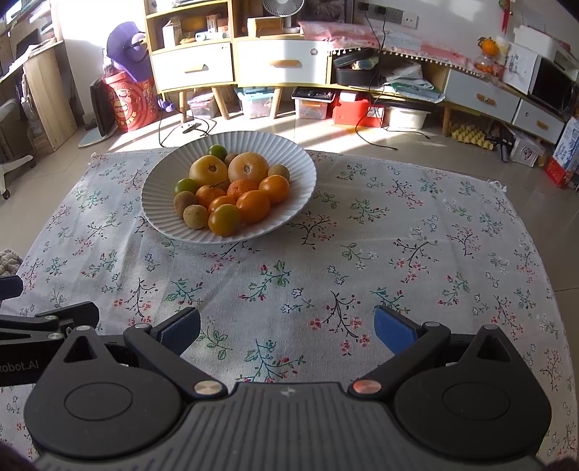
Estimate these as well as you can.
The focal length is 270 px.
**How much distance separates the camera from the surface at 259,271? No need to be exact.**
About 25 cm

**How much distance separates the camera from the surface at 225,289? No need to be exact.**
About 25 cm

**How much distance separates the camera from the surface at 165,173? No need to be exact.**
About 31 cm

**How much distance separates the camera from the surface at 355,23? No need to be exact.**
About 89 cm

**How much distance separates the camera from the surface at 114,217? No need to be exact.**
About 30 cm

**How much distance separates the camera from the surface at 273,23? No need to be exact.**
About 79 cm

